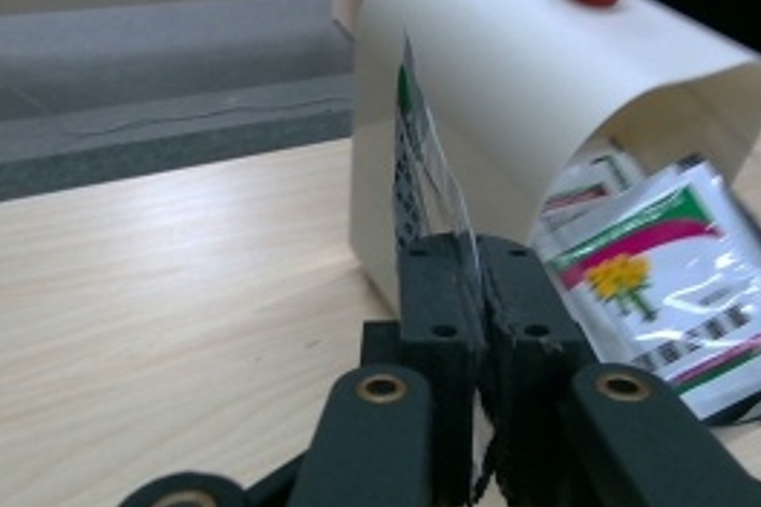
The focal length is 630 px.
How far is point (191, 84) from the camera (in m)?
1.79
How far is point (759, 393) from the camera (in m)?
0.21
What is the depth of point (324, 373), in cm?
36.7
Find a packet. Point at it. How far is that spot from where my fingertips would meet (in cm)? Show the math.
Where the fingertips would meet: at (465, 283), depth: about 11.4 cm
Packet: at (690, 306), depth: about 22.0 cm
Ahead = object depth - fingertip depth = 22.0 - 11.4 = 10.6 cm
Right of the fingertips: about 8.8 cm
Down from the fingertips: about 1.5 cm
Total distance = sqrt(ahead^2 + right^2 + down^2) = sqrt(10.6^2 + 8.8^2 + 1.5^2) = 13.9 cm
